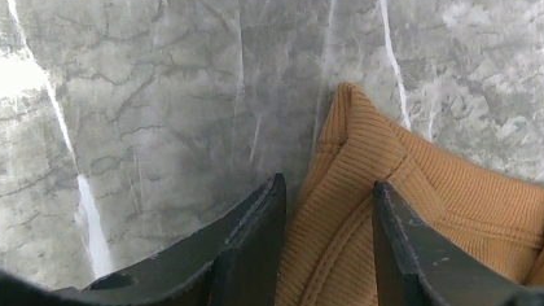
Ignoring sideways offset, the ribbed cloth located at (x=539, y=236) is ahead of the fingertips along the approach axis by 1.2 centimeters.
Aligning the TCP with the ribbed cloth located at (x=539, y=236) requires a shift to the right.
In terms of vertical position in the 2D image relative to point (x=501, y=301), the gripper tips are further up.
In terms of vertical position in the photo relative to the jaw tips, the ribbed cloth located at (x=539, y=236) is further down.
